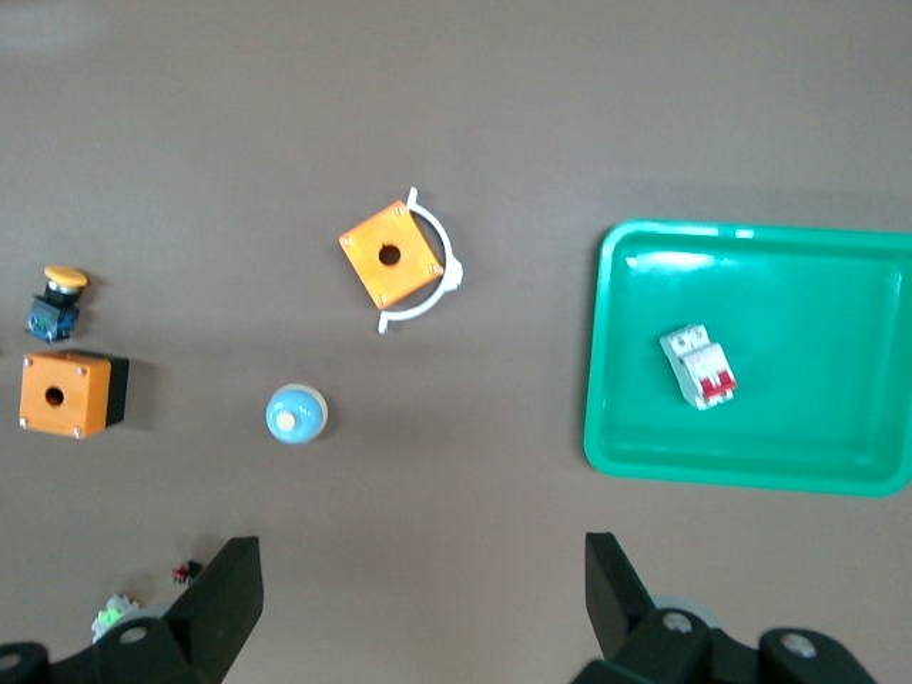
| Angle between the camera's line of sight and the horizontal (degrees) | 82 |
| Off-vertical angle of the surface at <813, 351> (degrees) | 90 |
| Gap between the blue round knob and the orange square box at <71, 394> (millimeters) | 172 |
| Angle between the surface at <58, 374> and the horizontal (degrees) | 1 |
